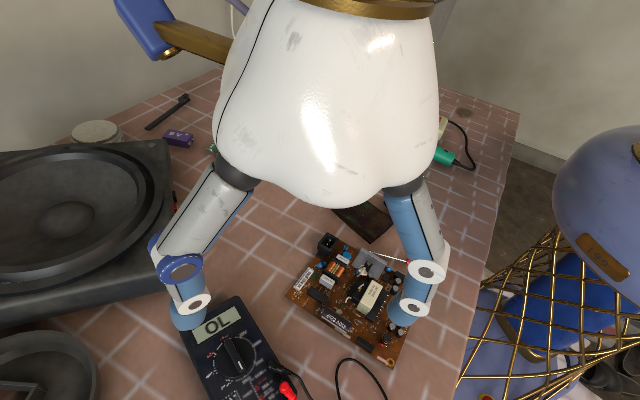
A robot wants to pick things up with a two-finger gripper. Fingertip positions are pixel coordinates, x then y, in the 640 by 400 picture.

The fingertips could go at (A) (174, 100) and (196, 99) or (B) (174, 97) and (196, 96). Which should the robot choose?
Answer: A

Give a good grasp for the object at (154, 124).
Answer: [[168, 100], [193, 108]]

